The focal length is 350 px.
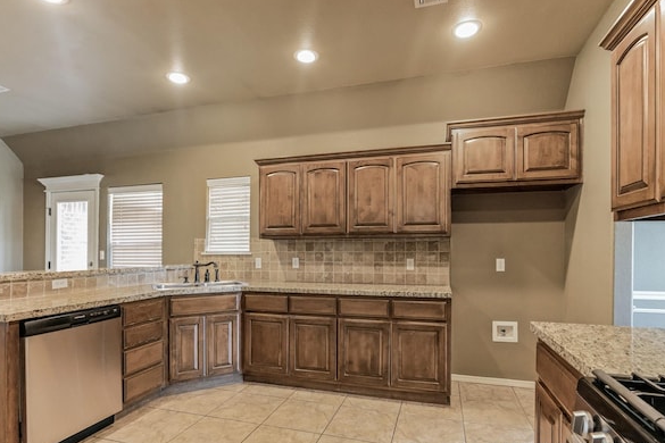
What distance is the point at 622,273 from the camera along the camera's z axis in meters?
2.20

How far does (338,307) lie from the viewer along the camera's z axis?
3154 millimetres

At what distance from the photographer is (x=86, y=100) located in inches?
152

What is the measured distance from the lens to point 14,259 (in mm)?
5316

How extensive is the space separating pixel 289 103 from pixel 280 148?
521mm

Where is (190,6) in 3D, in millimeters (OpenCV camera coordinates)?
(-957, -1450, 2328)

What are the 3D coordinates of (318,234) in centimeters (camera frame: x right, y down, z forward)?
(-14, 13, 352)

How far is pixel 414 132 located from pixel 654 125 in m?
2.30

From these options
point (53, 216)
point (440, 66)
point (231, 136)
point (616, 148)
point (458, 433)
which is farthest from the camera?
point (53, 216)

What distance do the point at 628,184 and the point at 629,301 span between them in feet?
3.69

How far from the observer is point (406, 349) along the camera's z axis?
2.96 m

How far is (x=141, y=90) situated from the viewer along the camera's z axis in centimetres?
360

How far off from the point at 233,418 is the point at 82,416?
1014mm

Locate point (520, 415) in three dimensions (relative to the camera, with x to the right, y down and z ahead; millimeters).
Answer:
(1477, 1526, 2730)

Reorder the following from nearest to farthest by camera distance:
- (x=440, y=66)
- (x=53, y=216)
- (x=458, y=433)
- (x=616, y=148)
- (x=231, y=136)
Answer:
(x=616, y=148) → (x=458, y=433) → (x=440, y=66) → (x=231, y=136) → (x=53, y=216)

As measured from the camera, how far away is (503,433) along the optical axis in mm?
2468

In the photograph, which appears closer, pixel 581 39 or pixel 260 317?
pixel 581 39

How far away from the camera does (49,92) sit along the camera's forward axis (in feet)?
12.0

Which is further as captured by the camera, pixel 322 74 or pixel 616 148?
pixel 322 74

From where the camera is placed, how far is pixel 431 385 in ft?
9.49

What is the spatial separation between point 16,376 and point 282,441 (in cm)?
166

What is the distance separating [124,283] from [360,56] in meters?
3.13
